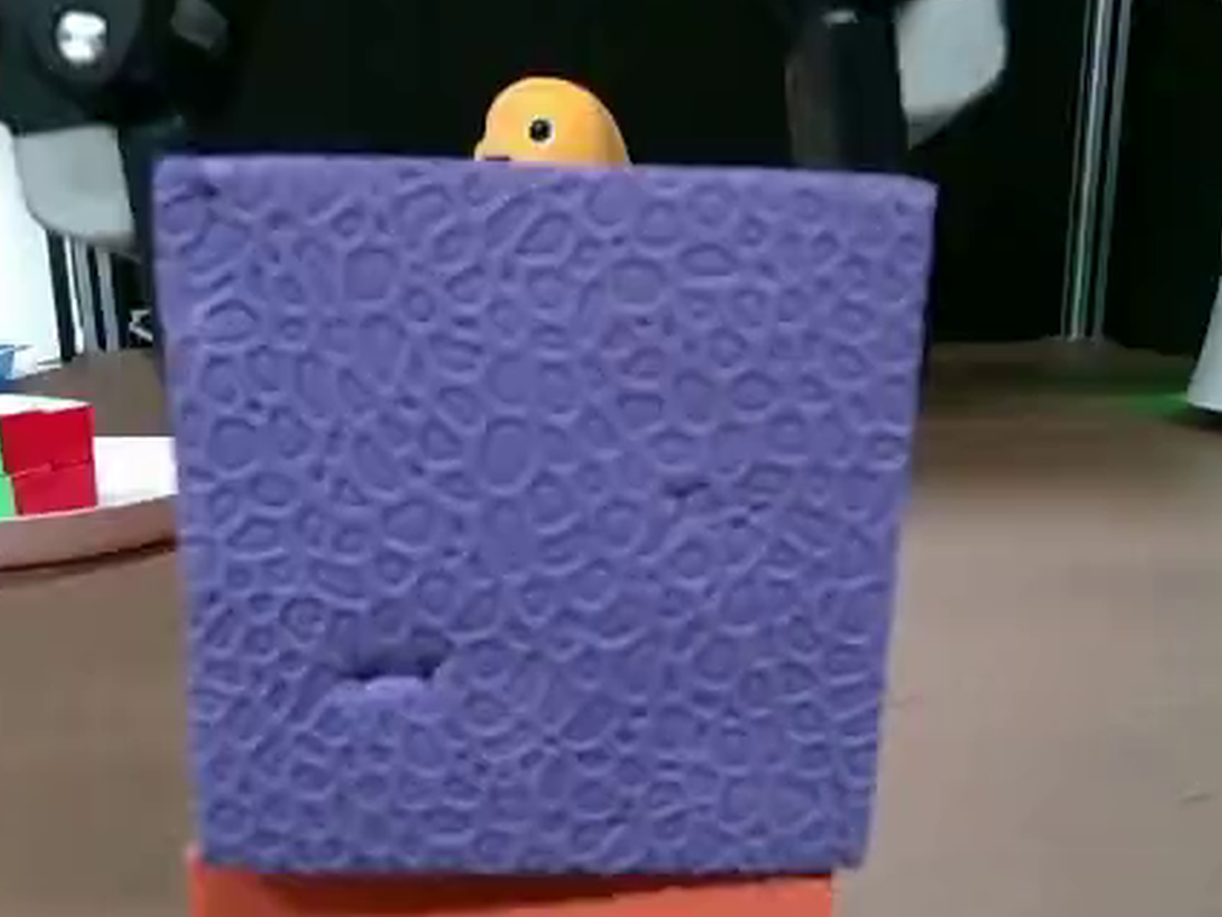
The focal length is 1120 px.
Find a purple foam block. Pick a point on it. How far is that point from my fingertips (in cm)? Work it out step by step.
Where the fingertips would meet: pixel (546, 883), depth: about 15.6 cm
Purple foam block: pixel (547, 441), depth: about 9.2 cm
Ahead = object depth - fingertip depth = 9.2 - 15.6 = -6.4 cm
Right of the fingertips: about 0.3 cm
Down from the fingertips: about -5.7 cm
Distance = sqrt(ahead^2 + right^2 + down^2) = sqrt((-6.4)^2 + 0.3^2 + (-5.7)^2) = 8.6 cm
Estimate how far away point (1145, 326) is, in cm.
124.8
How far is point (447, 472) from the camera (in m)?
0.091
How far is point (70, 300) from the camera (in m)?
1.271
